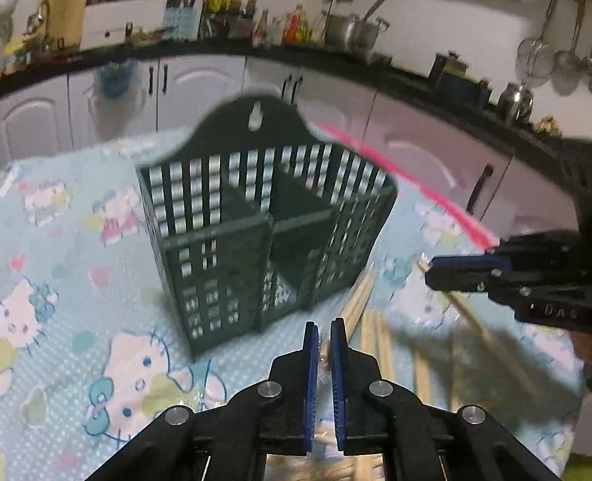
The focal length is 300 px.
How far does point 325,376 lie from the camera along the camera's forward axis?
198 mm

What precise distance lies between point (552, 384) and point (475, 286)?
20.3 cm

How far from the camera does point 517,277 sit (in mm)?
140

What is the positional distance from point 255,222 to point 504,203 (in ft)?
1.783

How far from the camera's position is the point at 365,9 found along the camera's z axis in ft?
3.940

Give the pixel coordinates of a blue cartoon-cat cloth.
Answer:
[56,293]

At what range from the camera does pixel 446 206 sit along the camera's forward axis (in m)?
0.456

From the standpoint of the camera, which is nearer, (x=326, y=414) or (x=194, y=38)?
(x=326, y=414)

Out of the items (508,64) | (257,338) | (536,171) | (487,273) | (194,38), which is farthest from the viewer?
(194,38)

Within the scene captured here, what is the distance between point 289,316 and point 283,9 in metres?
2.002

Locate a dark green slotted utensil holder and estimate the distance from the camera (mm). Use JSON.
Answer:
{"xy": [224, 254], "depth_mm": 158}

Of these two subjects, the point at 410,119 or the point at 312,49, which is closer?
the point at 410,119

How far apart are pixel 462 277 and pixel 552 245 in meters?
0.079

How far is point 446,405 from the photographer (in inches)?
7.22

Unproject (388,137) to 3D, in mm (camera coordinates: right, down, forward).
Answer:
(229, -264, 695)

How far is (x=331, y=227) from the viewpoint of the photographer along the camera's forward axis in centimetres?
19.9

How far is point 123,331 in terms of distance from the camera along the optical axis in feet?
0.648

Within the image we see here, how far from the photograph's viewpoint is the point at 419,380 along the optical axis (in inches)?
7.70

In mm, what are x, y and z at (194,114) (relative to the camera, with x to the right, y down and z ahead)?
(-477, -592, 1241)
